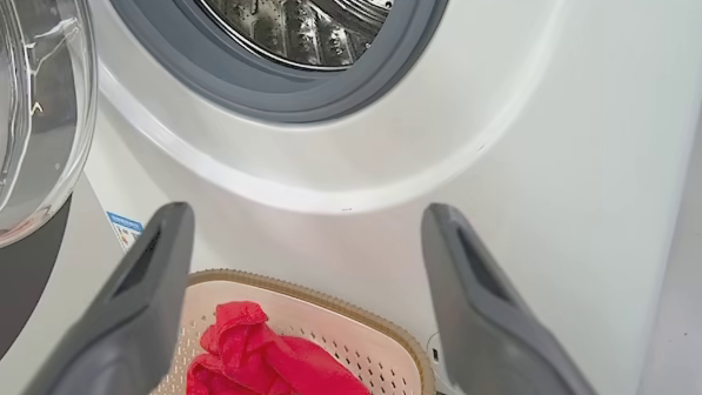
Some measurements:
The photo places the spot at 175,122 at a depth of 23.1 inches.
From the camera's viewpoint, the closer of the spot at 621,121 and the spot at 390,74 is the spot at 621,121.
The direct distance between the spot at 520,136 and the spot at 621,121 works out to 2.3 inches.
